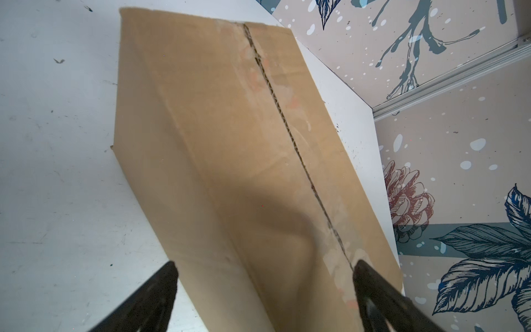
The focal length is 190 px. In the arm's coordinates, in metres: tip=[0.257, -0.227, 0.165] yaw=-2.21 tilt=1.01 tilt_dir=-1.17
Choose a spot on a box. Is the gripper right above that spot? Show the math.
Box: at (231, 155)
Spot straight below the gripper: (262, 269)
Error right in the image ~ -0.024 m
Error up in the image ~ 0.051 m
Image right, in the arm's axes = (cos(yaw), sin(yaw)) = (cos(-2.21), sin(-2.21)) = (-0.597, -0.803)
Image up, in the arm's axes = (-sin(yaw), cos(yaw)) = (0.803, -0.597)
Move = error right * image right + error up * image up = -0.024 * (-0.597, -0.803) + 0.051 * (0.803, -0.597) = (0.055, -0.011) m
New position = tip + move = (0.257, -0.227) + (0.055, -0.011) = (0.312, -0.238) m
Distance to move = sqrt(0.055**2 + (-0.011)**2) = 0.056 m
Lined up (within 0.02 m)? 0.056 >= 0.02, so no
